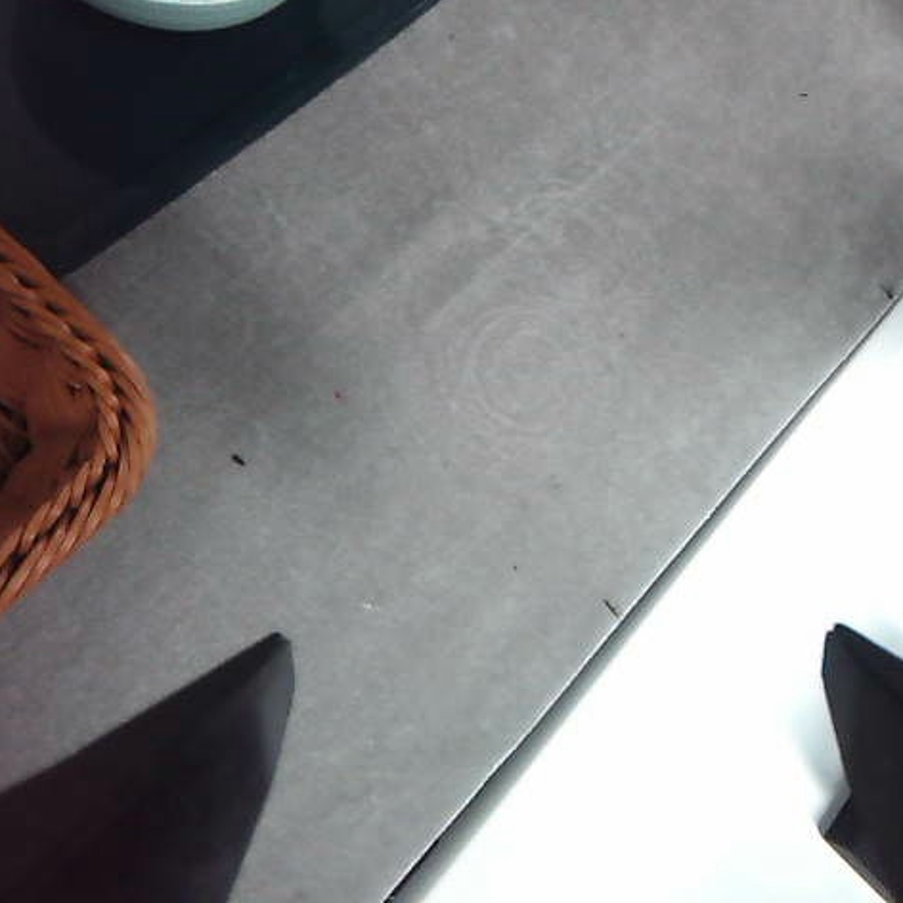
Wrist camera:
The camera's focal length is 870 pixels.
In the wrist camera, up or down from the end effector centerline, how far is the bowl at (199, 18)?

0.105 metres up.

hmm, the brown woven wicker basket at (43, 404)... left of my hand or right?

Left.

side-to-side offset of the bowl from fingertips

0.131 metres to the left.

